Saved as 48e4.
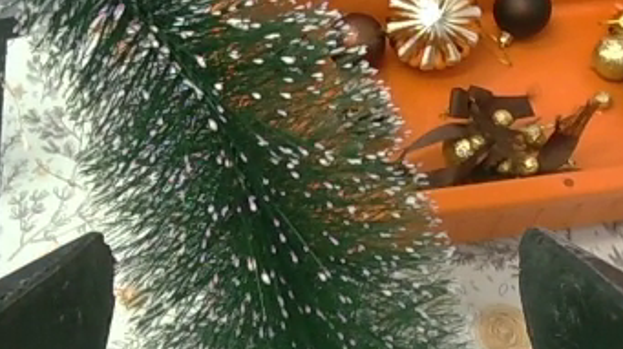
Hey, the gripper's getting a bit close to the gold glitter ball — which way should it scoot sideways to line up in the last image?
Right
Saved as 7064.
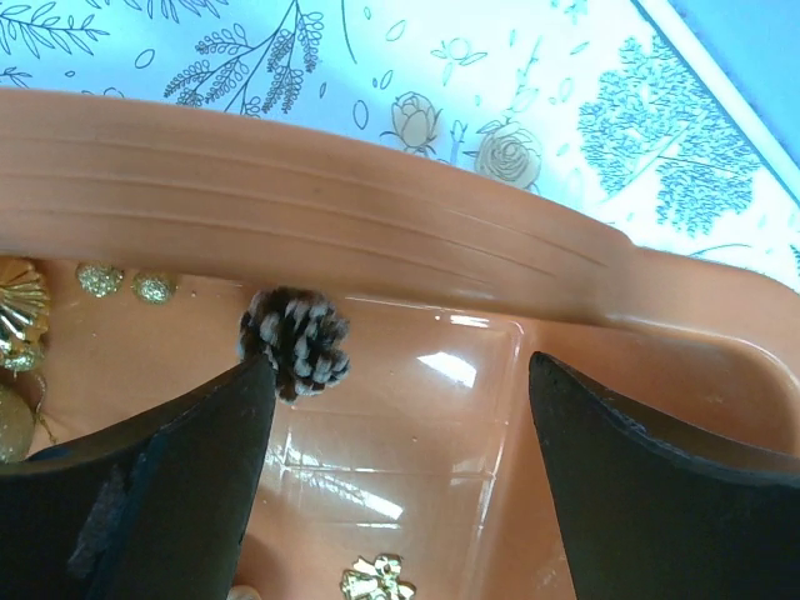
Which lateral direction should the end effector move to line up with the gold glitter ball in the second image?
Left
